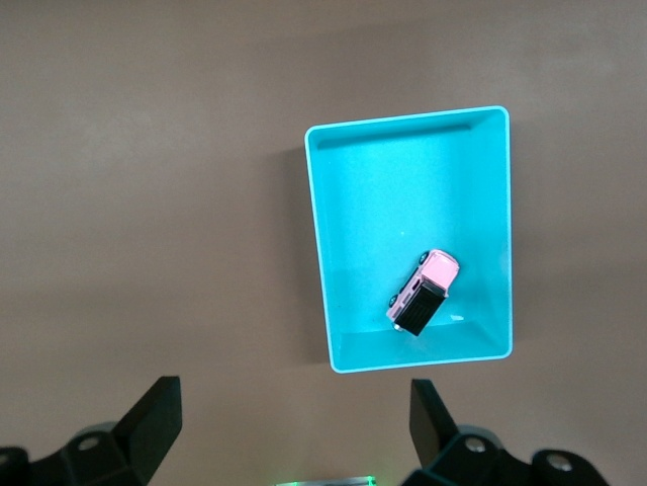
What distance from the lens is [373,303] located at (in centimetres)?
59.8

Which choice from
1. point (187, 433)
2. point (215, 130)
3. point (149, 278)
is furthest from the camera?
point (187, 433)

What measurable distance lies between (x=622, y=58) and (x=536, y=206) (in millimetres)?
221

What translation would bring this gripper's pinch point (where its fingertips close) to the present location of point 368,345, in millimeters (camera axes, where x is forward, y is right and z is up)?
(398, 72, -85)

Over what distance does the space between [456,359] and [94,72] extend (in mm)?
633

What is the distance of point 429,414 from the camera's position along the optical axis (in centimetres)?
12.2

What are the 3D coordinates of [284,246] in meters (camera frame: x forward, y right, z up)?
(0.587, -0.062, -0.003)

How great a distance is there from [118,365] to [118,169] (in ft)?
1.030

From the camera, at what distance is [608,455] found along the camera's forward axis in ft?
2.072

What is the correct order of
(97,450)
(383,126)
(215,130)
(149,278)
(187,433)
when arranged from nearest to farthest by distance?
1. (97,450)
2. (383,126)
3. (215,130)
4. (149,278)
5. (187,433)

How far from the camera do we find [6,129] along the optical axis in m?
0.567

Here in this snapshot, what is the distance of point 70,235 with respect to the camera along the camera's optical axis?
59.5cm

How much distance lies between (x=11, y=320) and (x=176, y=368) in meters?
0.274

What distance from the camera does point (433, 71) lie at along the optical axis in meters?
0.535

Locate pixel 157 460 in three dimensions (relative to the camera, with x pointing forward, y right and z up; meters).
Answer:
(0.129, -0.056, -0.072)

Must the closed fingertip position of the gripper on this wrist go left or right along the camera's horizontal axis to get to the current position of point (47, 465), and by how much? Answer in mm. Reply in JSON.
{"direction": "left", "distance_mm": 64}

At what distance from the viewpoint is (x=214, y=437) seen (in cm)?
65.2

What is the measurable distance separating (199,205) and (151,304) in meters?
0.178

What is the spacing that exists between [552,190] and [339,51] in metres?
0.361

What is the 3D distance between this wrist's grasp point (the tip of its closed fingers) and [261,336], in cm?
46.9

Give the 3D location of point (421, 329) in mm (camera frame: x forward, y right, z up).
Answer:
(551, 134, -120)

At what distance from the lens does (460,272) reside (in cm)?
58.3

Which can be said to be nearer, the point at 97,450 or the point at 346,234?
the point at 97,450

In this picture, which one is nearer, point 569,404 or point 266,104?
point 266,104

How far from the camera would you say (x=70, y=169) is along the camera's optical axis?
575 mm

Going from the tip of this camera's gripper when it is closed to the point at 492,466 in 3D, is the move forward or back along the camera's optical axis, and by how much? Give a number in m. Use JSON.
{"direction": "back", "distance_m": 0.066}
